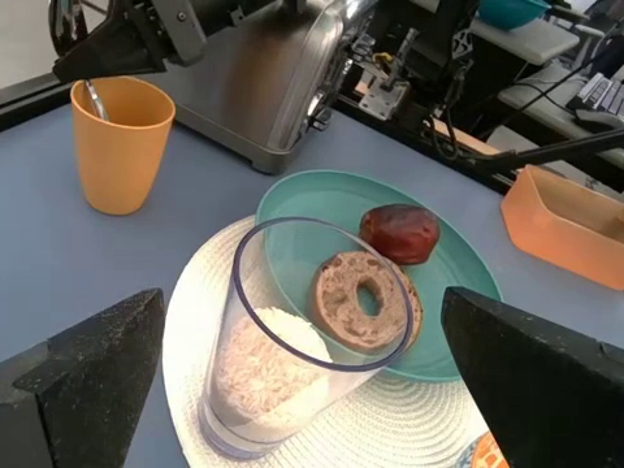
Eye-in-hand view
Q1. On which side, left or right, of the fingers is the silver spoon seen at (x=98, y=105)? Tell me briefly.
A1. Confirmed: left.

Q2. Can you tell me the distance from the gripper's fingers to the orange cup seen at (x=121, y=143)? Answer in a sentence.
A2. The gap is 264mm.

Q3. What advance is still needed to bring the fingertips level with the silver spoon seen at (x=98, y=105)? Tell me briefly.
A3. 265mm.

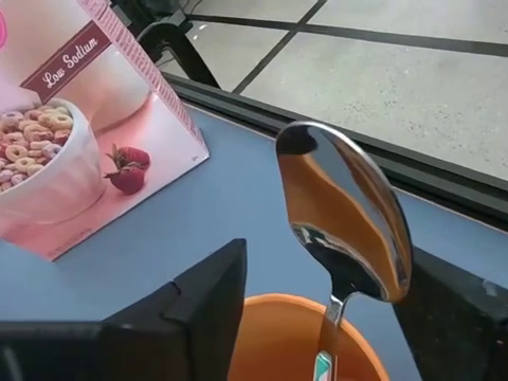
Q4. On which side, left or right, of the fingers is the pink cereal box seen at (x=71, y=137)? Tell me briefly.
A4. Confirmed: left.

Q5. Can you tell me the distance from the gripper's fingers to the silver spoon seen at (x=344, y=211)? Answer in a sentence.
A5. The gap is 37mm.

Q6. What advance is still needed to bring the fingertips level with the pink cereal box seen at (x=71, y=137)? Tell me briefly.
A6. 159mm.

